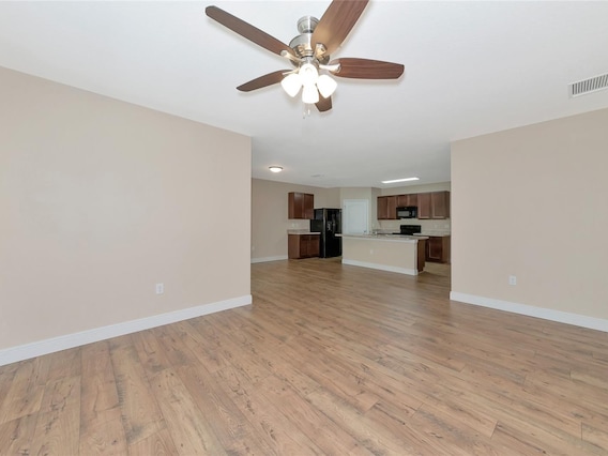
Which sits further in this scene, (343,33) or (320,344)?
(320,344)

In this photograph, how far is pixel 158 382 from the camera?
190cm

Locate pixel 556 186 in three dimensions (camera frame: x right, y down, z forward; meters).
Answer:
(2.98, -0.49, 2.76)

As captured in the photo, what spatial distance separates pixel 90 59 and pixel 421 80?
260 cm

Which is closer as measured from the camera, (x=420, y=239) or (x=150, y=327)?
(x=150, y=327)

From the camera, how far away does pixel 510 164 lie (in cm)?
307

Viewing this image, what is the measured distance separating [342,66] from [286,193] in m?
6.45

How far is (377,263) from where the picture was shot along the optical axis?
619 cm

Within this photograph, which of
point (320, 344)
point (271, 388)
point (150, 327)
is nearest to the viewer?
point (271, 388)

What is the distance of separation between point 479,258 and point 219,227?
11.7 feet

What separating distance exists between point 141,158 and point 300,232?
5.44 m

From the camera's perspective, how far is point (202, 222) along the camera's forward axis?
3226 millimetres

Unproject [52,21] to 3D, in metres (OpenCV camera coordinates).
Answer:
(-1.52, -1.26, 1.64)

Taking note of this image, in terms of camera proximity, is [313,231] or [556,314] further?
[313,231]

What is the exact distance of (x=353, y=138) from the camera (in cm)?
362

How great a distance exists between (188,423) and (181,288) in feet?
5.92

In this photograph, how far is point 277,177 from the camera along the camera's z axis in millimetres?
6948

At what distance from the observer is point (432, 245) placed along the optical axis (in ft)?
23.4

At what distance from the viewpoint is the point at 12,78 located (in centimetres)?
222

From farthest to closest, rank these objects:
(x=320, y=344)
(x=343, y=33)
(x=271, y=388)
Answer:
(x=320, y=344), (x=271, y=388), (x=343, y=33)

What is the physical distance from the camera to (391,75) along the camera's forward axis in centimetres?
155

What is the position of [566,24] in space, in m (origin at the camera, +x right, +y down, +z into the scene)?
(1.60, -1.24, 1.42)

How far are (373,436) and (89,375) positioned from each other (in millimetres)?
2108
